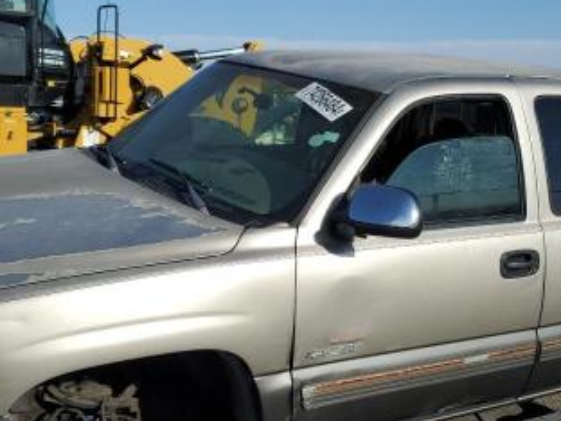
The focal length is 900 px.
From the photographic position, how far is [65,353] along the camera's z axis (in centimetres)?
276

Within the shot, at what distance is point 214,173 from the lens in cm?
365

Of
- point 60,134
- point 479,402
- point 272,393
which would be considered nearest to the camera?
point 272,393

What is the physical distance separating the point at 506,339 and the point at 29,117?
6.31m

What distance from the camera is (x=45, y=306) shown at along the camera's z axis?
2713mm

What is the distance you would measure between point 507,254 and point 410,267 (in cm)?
50

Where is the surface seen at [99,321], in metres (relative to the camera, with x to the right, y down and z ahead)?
(-0.55, 0.34, 2.80)

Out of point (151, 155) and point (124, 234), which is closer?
point (124, 234)

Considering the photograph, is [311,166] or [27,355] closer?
[27,355]

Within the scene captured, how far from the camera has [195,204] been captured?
133 inches

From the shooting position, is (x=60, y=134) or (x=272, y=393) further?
(x=60, y=134)

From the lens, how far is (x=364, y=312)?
331 cm

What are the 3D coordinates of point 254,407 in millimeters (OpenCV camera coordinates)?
(-90, 694, 3199)

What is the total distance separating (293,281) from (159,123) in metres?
1.43

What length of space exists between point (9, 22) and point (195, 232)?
557cm

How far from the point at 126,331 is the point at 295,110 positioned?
132 cm

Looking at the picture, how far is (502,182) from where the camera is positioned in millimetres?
3729

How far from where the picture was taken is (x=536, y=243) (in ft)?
12.2

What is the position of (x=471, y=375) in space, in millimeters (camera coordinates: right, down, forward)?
(786, 673, 3673)

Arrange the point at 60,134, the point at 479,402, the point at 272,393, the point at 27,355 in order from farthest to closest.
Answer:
the point at 60,134 → the point at 479,402 → the point at 272,393 → the point at 27,355

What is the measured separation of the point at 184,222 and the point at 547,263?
1565mm

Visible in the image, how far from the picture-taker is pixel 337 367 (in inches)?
130

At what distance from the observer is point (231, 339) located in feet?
9.99
